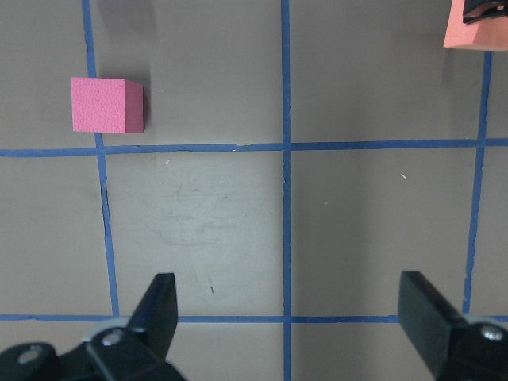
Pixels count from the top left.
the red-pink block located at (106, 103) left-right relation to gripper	left
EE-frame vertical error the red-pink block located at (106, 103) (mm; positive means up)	80
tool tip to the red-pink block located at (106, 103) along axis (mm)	267
